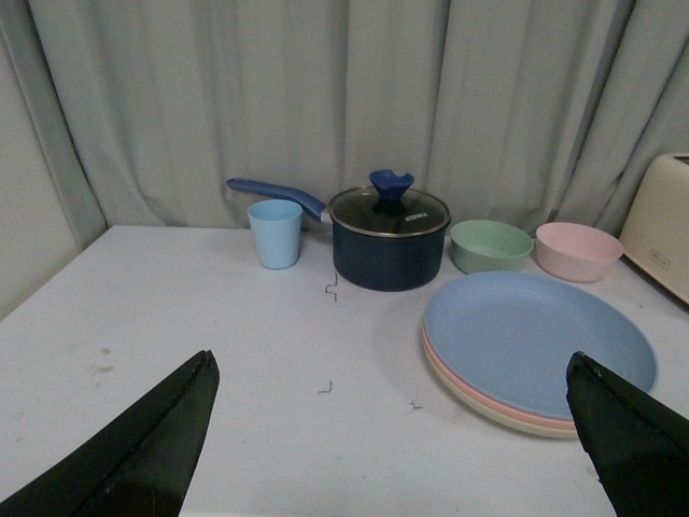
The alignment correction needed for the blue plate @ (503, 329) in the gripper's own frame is 17.7 cm to the right and 24.6 cm down.
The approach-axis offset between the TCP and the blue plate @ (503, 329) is 31.8 cm.
